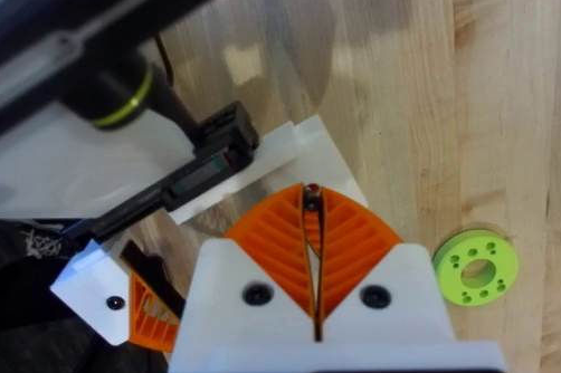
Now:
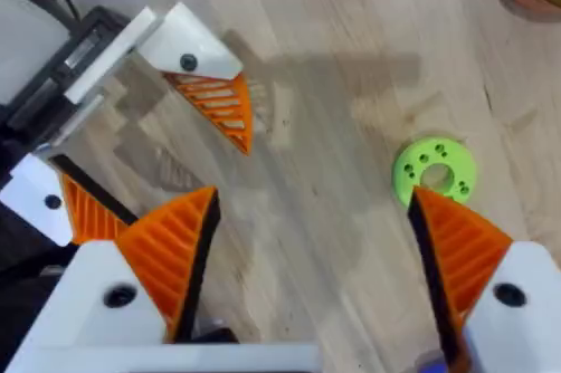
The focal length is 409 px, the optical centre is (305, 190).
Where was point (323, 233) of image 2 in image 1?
hidden
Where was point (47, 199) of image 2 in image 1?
[109, 300]
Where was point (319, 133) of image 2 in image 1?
[373, 204]
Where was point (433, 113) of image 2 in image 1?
[491, 207]
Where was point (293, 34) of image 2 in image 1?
[376, 102]
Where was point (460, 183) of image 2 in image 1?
[499, 281]
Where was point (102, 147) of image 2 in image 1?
hidden
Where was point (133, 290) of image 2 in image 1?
on the gripper
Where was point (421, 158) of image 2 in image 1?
[470, 251]
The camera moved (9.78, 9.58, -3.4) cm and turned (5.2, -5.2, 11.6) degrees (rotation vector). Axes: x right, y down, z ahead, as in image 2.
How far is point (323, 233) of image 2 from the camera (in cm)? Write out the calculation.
Same point in image 1: hidden, so can't triangulate
Depth by eye ≈ 47.9 cm
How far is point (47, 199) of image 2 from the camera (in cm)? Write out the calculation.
Same point in image 1: (109, 300)
Lens distortion: small
Without the rotation = (109, 300) rotated by (-5.2, 5.2, -11.6) degrees = (176, 370)
Disparity in y = 370 - 199 = 171 px
Pixels from centre = 370 - 190 = 180 px
Depth = (focal length × move down - pixels from centre × move ahead) / disparity = (409 × 9.58 - 180 × (-3.4)) / 171 = (3918.22 - (-612)) / 171 = 4530.22 / 171 = 26.5 cm
